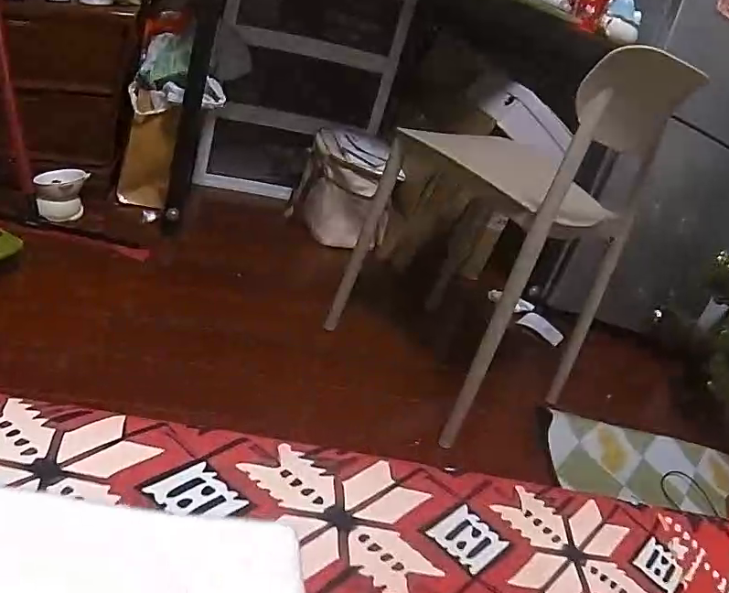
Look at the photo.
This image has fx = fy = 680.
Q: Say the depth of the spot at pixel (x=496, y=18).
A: Approx. 152.9 cm.
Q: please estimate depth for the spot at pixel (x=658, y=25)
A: Approx. 141.8 cm.
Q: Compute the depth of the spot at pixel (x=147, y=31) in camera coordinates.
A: Approx. 149.2 cm.
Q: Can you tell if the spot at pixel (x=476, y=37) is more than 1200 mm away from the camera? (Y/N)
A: Y.
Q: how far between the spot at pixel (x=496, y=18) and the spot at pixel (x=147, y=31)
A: Approx. 81.1 cm.
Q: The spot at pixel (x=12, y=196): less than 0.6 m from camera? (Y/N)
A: N.
